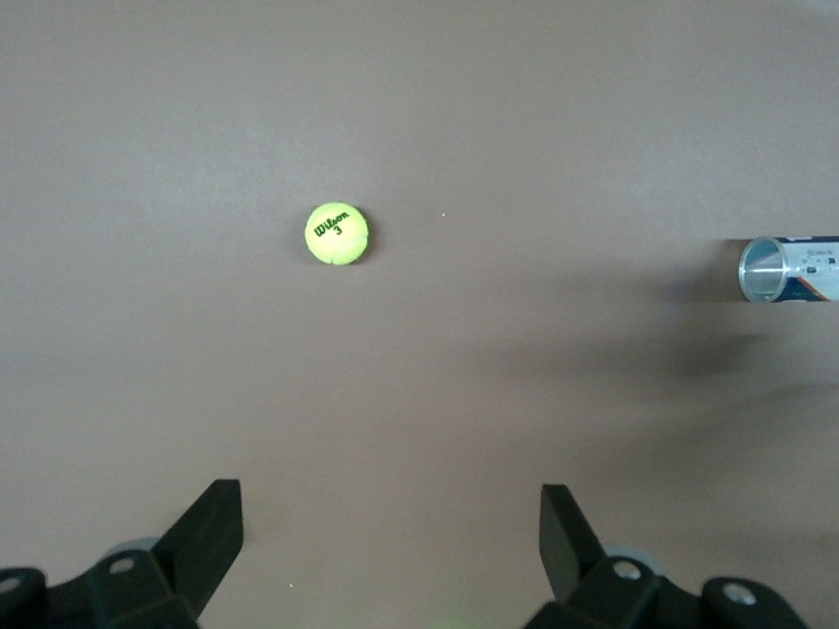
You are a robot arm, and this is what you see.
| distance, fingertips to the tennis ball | 41.7 cm |
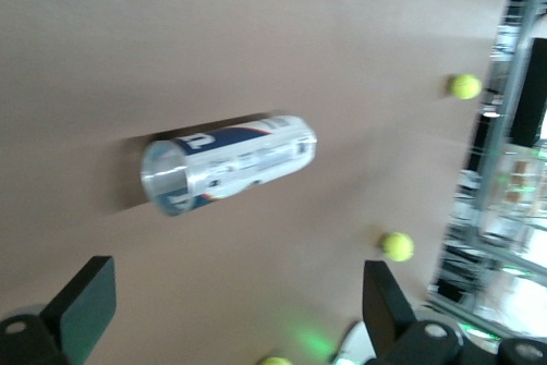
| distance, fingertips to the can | 23.8 cm |
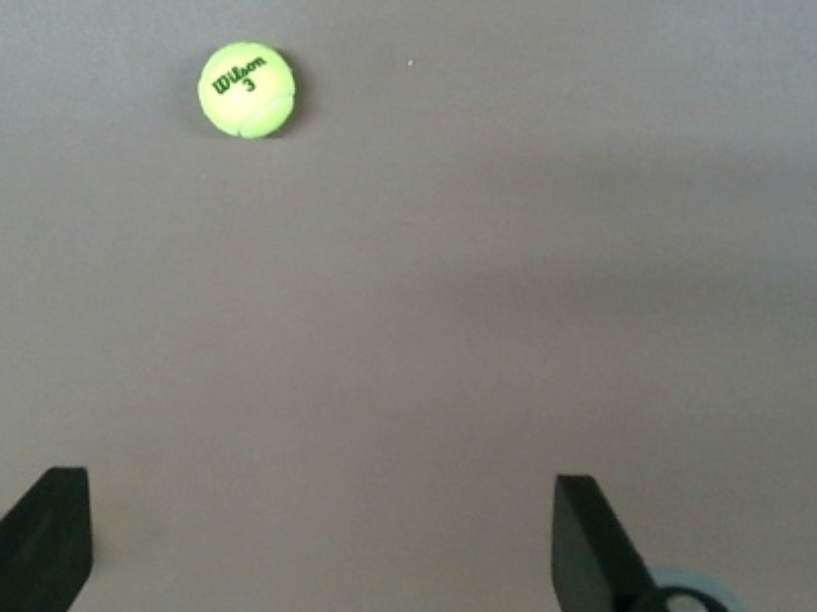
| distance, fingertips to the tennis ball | 42.1 cm |
